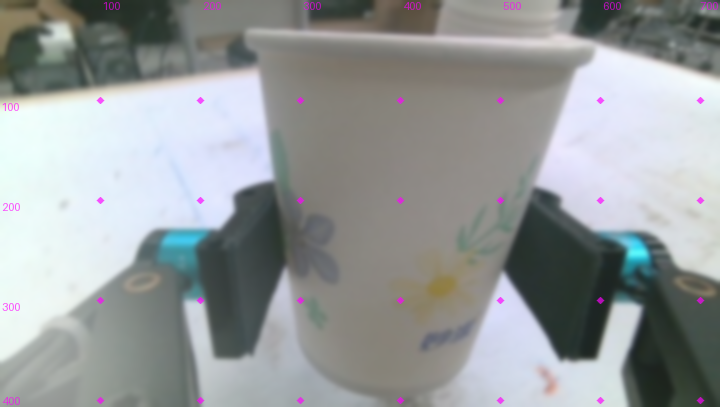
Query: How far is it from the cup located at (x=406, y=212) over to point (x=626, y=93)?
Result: 48.4 cm
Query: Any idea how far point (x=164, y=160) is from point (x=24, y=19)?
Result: 213.7 cm
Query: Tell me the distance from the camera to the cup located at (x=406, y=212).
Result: 6.9 cm
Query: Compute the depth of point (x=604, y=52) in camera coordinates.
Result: 57.2 cm
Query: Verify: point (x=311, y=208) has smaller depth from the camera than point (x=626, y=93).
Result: yes
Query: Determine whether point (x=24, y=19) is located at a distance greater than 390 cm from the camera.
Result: no
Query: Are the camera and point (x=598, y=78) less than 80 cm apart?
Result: yes
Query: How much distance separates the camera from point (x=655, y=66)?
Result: 53.1 cm
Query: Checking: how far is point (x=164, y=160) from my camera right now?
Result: 24.8 cm
